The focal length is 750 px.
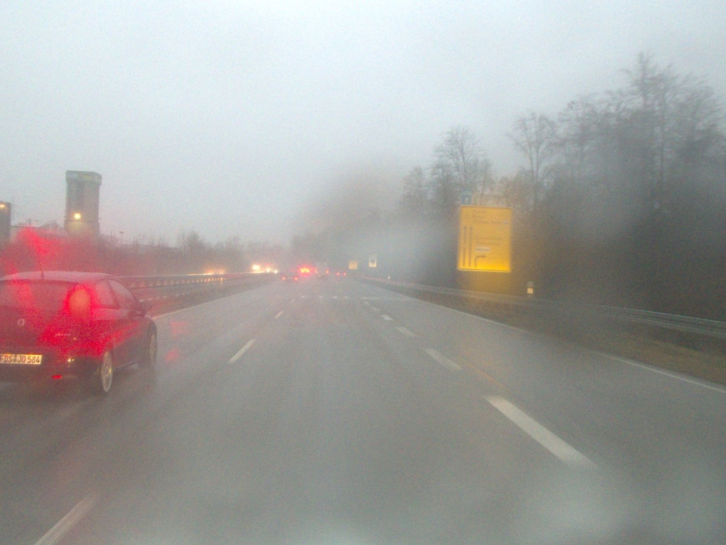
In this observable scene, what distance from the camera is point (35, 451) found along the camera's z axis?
649cm

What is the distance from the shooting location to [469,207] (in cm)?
4270

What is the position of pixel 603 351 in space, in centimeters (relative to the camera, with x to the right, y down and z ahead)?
(489, 153, 1541)

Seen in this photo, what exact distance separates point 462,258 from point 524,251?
11.5 feet

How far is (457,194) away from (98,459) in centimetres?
3777

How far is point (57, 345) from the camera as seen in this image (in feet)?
23.4

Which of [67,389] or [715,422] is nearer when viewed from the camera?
[67,389]

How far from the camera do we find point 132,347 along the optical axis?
10059mm

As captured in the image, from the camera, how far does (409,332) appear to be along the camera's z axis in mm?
42865

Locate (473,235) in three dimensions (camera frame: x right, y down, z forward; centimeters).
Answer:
(626, -199, 4268)

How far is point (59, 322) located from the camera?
7.24 m

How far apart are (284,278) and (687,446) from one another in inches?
2681

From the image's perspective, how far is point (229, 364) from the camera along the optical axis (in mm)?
12702

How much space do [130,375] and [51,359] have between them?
2.52 metres

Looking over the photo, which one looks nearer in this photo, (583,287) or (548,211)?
(583,287)

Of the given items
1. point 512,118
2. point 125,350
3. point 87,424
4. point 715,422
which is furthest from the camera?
point 512,118

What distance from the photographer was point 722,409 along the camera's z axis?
29.8 feet

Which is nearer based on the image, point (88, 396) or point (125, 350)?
point (88, 396)

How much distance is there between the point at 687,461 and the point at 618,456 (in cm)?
55

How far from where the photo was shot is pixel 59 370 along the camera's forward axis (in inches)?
285

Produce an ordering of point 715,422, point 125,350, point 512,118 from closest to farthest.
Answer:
point 715,422
point 125,350
point 512,118

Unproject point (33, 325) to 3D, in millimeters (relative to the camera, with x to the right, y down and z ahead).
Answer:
(-3215, 492, 7268)

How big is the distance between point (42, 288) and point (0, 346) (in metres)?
0.67
